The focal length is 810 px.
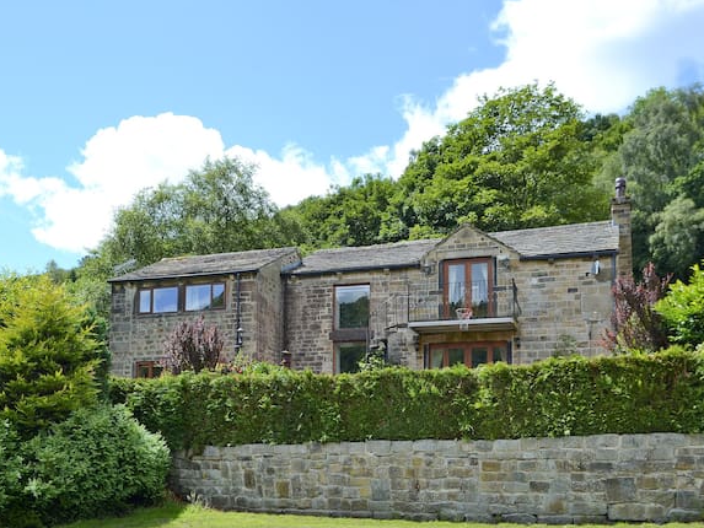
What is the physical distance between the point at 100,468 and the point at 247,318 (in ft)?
36.1

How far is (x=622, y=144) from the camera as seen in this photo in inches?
1778

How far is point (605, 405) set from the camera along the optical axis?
13428 millimetres

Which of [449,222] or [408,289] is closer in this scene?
[408,289]

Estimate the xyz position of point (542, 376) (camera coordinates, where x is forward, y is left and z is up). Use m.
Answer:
(13.87, -3.25, -1.92)

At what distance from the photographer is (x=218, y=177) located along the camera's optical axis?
4389 centimetres

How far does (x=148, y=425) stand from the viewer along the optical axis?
16.3m

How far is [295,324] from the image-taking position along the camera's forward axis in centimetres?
2619

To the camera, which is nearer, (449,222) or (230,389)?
(230,389)

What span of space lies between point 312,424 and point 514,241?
12.4 meters

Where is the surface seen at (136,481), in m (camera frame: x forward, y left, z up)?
(14.52, 3.87, -3.93)

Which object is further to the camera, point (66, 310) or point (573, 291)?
point (573, 291)

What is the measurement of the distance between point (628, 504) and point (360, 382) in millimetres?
4963

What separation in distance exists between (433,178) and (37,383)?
30861 mm

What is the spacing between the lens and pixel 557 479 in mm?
13498

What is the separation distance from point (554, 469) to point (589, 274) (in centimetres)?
1040

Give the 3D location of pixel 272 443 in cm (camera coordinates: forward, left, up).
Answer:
(1542, 152, -343)

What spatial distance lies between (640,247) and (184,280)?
2262 cm

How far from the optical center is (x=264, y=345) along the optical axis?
83.2 ft

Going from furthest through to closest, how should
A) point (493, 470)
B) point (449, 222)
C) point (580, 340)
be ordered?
1. point (449, 222)
2. point (580, 340)
3. point (493, 470)

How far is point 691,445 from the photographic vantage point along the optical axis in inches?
508

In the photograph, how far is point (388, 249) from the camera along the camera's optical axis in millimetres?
27418

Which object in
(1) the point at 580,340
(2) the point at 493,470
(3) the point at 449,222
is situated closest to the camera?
(2) the point at 493,470
